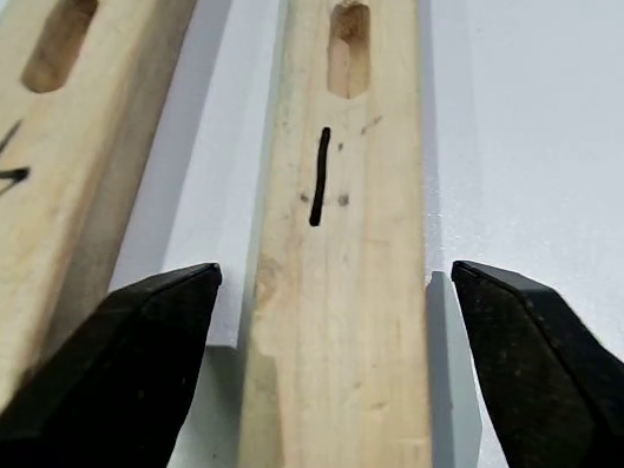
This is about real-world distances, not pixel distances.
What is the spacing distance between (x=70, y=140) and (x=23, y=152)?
0.011 m

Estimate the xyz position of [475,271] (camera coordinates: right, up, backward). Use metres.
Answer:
(0.039, -0.009, -0.083)

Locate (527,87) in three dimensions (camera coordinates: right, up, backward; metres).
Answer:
(0.077, 0.052, -0.129)

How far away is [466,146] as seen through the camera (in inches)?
4.81

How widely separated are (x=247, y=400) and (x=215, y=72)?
114 millimetres

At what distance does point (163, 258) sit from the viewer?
0.108 m

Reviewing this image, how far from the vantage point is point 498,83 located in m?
0.130

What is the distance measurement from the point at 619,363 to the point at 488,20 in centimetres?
13.5

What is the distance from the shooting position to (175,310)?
81 mm

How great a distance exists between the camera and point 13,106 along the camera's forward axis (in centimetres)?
9.6

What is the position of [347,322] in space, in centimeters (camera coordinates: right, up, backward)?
(0.8, -2.0, -7.9)

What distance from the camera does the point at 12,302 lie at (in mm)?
79

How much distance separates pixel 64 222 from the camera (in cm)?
8.8

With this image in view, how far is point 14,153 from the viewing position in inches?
3.64

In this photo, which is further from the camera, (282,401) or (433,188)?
(433,188)

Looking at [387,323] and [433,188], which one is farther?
[433,188]

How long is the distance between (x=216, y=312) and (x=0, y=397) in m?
0.047

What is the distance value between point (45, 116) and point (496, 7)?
0.158 m

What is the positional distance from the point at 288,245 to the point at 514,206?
7.7 centimetres

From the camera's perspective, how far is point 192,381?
0.282ft

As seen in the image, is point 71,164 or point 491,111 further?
point 491,111
